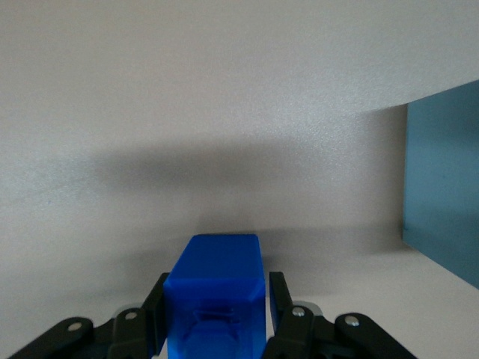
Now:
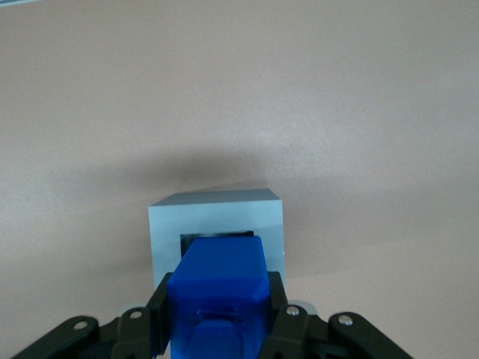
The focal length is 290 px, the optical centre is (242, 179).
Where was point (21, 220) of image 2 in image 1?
[177, 134]
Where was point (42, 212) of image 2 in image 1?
[207, 124]
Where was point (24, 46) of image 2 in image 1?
out of view
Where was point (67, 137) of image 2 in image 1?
[252, 12]
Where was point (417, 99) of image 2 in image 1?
out of view
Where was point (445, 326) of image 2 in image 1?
out of view
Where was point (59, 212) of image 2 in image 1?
[232, 124]
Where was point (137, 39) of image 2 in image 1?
out of view
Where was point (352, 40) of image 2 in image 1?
out of view
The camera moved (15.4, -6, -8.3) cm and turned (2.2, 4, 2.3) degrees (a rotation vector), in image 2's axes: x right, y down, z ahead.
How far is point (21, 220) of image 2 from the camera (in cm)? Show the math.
Match in image 1: (177, 134)
Lens distortion: small
With the camera's turn undone = (177, 134) rotated by (-2.2, -4, -2.3) degrees = (154, 148)
Disparity in x = 154 - 21 = 133 px
Pixels from centre = 154 - 242 = -88 px
Depth = (focal length * move right - pixels from centre * move ahead) / disparity = (290 * 15.4 - (-88) * (-8.3)) / 133 = (4466 - 730.4) / 133 = 3735.6 / 133 = 28.1 cm
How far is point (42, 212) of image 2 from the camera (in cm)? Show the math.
Match in image 1: (207, 124)
Lens distortion: small
With the camera's turn undone = (207, 124) rotated by (-2.2, -4, -2.3) degrees = (185, 137)
Disparity in x = 185 - 42 = 143 px
Pixels from centre = 185 - 242 = -57 px
Depth = (focal length * move right - pixels from centre * move ahead) / disparity = (290 * 15.4 - (-57) * (-8.3)) / 143 = (4466 - 473.1) / 143 = 3992.9 / 143 = 27.9 cm
